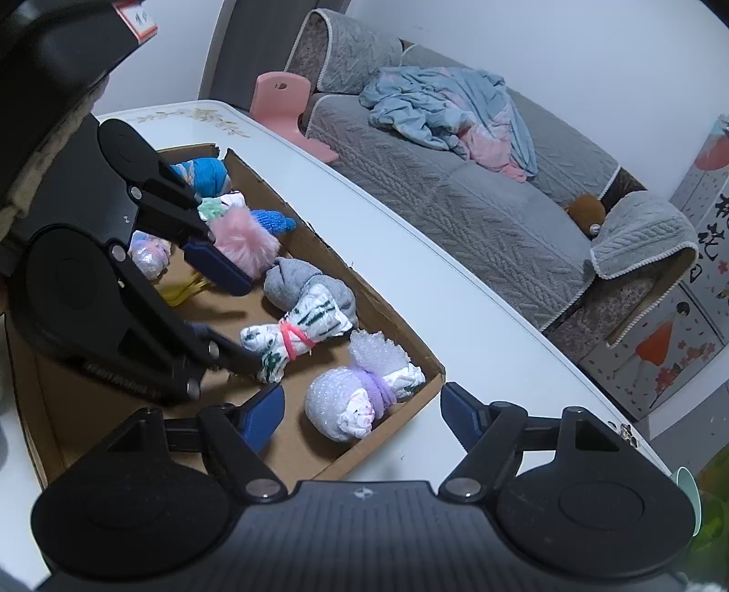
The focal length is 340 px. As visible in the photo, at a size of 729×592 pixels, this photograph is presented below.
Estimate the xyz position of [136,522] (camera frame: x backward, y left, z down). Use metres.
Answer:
(-0.039, 0.038, 0.036)

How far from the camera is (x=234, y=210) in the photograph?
0.742 feet

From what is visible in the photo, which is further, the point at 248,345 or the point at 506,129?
the point at 506,129

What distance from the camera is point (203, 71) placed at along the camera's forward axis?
111.5 centimetres

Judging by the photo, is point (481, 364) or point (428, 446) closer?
point (428, 446)

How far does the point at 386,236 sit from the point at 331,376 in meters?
0.247

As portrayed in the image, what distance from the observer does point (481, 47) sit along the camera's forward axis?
3.962 ft

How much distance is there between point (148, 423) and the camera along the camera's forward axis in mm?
74

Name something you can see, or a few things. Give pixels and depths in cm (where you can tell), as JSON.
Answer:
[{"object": "white patterned roll", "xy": [296, 337], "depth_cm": 19.8}, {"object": "shallow cardboard tray", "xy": [323, 257], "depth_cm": 25.5}, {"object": "purple band", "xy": [377, 387]}, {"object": "white table", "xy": [455, 318], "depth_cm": 33.0}]

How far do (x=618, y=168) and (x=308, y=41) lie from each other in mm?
1404

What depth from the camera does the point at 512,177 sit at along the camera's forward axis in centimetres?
117.8

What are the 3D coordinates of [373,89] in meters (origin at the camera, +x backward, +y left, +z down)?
(-1.139, -0.045, -0.877)

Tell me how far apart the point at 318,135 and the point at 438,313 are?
1.090 m

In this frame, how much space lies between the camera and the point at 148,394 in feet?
0.355

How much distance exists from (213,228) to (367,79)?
55.62 inches

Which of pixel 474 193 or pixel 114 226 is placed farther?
pixel 474 193

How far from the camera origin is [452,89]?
111.8cm

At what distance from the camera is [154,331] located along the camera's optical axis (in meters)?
0.118
